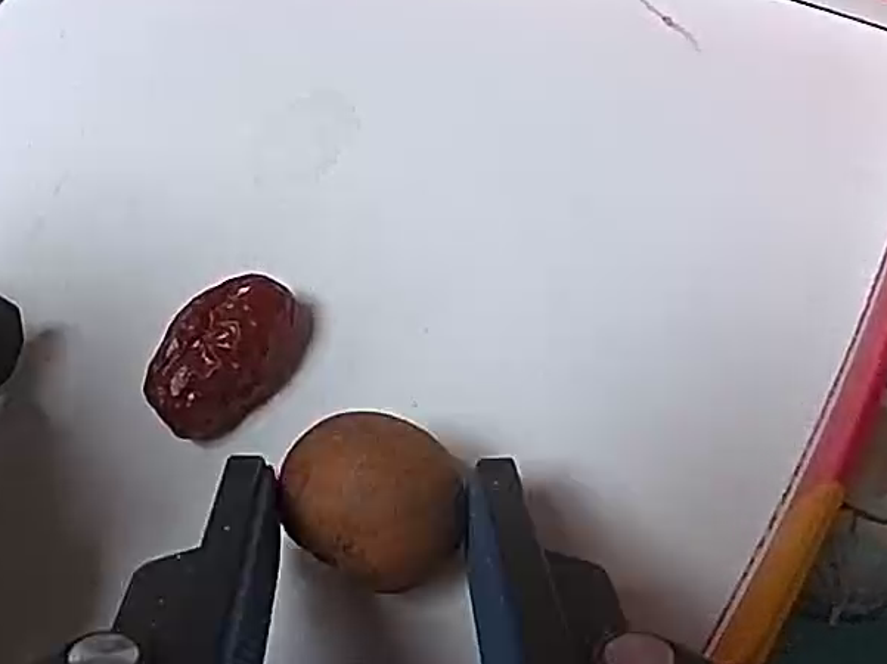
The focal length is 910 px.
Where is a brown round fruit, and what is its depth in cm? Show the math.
Pixel: (368, 486)
Edge pixels: (335, 565), (414, 425)
Size in the image = √((414 - 335)² + (565 - 425)²) = 161 px
Physical size ≈ 2.2 cm
Depth = focal length × physical size / size in the image = 910 × 2.2 / 161 = 12.4 cm
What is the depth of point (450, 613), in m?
0.124
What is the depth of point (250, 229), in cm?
17.7
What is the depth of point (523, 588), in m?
0.090
